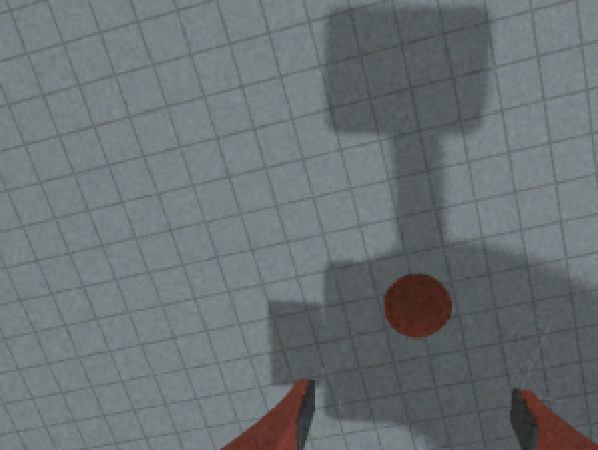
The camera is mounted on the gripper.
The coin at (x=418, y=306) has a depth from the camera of 13 cm.
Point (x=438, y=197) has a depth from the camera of 12 cm.
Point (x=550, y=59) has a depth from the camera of 10 cm.
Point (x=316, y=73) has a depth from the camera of 12 cm.
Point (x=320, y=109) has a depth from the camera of 13 cm.
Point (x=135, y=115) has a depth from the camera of 14 cm.
